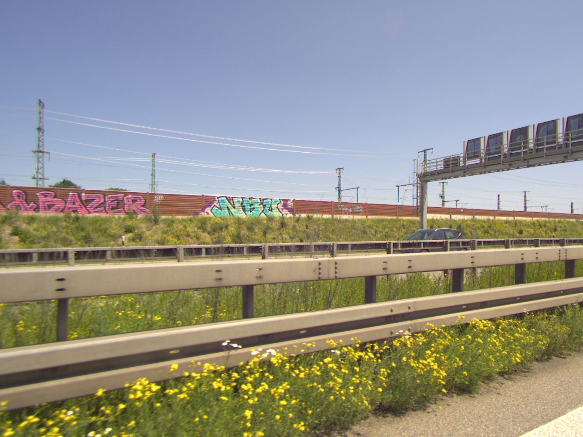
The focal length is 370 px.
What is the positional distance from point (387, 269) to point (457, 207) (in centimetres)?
5492

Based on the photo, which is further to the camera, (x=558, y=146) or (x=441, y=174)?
(x=441, y=174)

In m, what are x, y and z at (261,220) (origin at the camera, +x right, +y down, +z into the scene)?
(-3.00, 0.18, 37.44)

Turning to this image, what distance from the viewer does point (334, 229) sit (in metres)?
39.1

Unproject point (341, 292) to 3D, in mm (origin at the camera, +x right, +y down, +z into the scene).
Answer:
(703, 1003, 5170)

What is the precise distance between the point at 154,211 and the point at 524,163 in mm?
29744

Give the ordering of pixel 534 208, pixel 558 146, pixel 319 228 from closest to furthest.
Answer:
pixel 558 146 < pixel 319 228 < pixel 534 208

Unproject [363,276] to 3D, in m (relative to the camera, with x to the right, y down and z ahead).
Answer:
(0.73, 0.57, 3.75)

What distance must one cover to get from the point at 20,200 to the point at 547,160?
39261 millimetres

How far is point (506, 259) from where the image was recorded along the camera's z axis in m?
4.54

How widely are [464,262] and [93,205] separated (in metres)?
34.3

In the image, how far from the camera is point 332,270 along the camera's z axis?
330cm

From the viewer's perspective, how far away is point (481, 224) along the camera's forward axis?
165ft

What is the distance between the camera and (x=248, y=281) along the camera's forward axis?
2941mm

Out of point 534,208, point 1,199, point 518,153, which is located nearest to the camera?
point 518,153

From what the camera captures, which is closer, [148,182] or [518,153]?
[518,153]

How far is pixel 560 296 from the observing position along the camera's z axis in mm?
4768

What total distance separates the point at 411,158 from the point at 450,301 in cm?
3140

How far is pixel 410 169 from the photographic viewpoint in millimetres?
33275

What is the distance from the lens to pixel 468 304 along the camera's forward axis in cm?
392

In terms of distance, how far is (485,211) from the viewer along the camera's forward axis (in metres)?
56.0

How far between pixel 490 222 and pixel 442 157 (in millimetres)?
25690

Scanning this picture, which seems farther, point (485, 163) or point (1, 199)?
point (1, 199)
